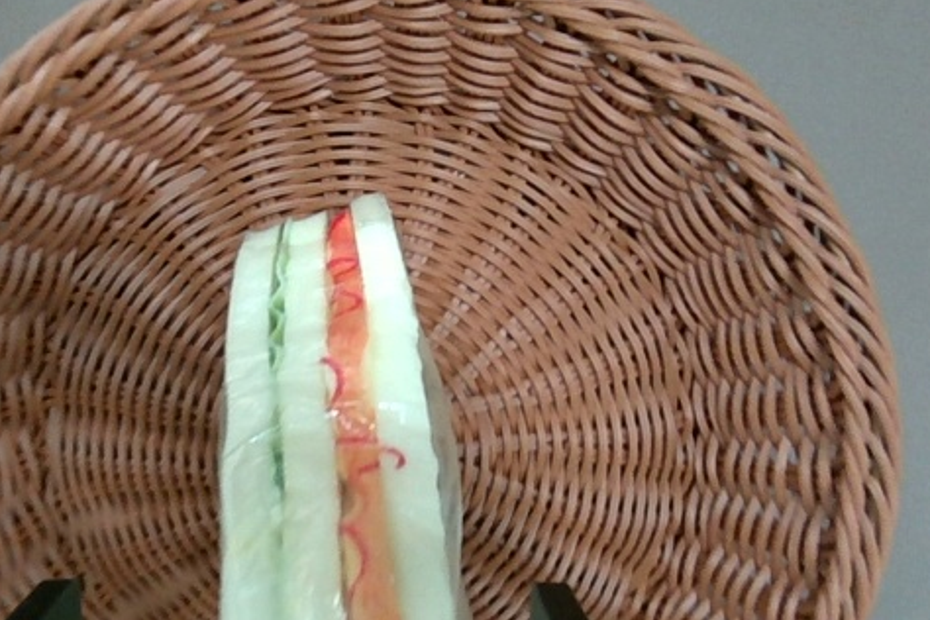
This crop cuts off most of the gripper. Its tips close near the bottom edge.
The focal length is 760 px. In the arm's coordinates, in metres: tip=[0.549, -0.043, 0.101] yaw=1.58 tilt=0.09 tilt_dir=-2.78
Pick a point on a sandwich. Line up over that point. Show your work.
Sandwich: at (338, 509)
Where the gripper would land: (311, 593)
Error right in the image ~ 0.006 m
Error up in the image ~ 0.019 m
Image right, in the arm's axes = (cos(yaw), sin(yaw)) = (cos(1.58), sin(1.58)) = (-0.009, 1.000)
Image up, in the arm's axes = (-sin(yaw), cos(yaw)) = (-1.000, -0.009)
Move = error right * image right + error up * image up = 0.006 * (-0.009, 1.000) + 0.019 * (-1.000, -0.009) = (-0.019, 0.006) m
Target = tip + move = (0.549, -0.043) + (-0.019, 0.006) = (0.530, -0.037) m
Length of the move = sqrt((-0.019)**2 + 0.006**2) = 0.01992 m
Lined up before the move (within 0.02 m)? 0.01992 < 0.02, so yes
